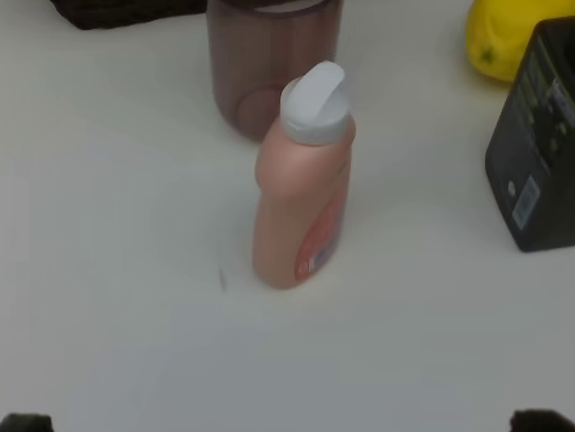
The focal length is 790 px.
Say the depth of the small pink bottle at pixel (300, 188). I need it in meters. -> Close to 0.301 m.
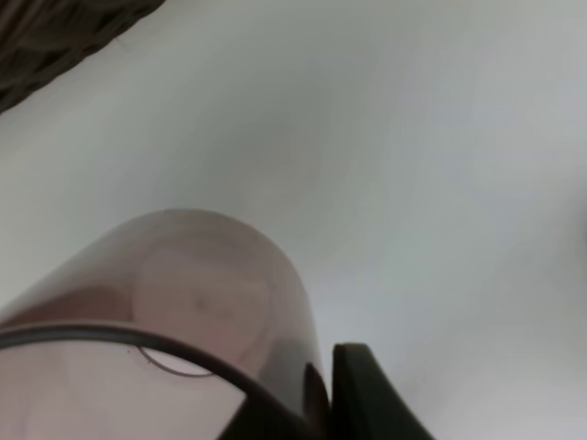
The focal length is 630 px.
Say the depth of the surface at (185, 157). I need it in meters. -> Close to 0.227 m.
